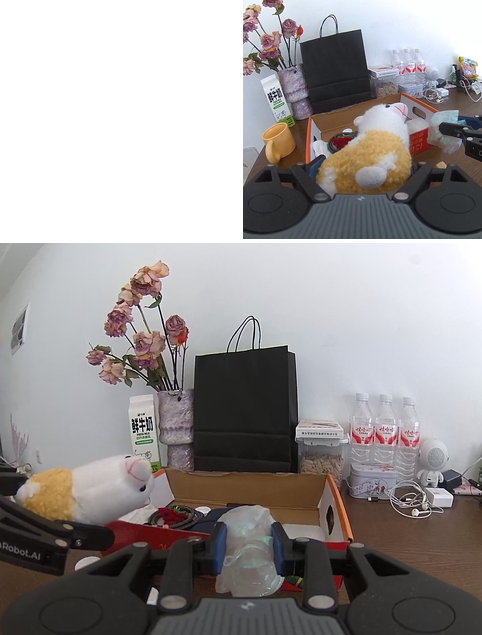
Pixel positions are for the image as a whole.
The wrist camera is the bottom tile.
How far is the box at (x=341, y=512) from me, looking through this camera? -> Looks like 11.1 inches.
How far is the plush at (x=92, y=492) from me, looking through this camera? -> Looks like 6.0 inches.
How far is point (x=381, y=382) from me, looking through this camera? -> Looks like 22.1 inches.
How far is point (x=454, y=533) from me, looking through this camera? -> Looks like 11.6 inches.
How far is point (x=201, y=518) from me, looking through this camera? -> Looks like 14.6 inches.
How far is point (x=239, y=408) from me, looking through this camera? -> Looks like 23.7 inches.
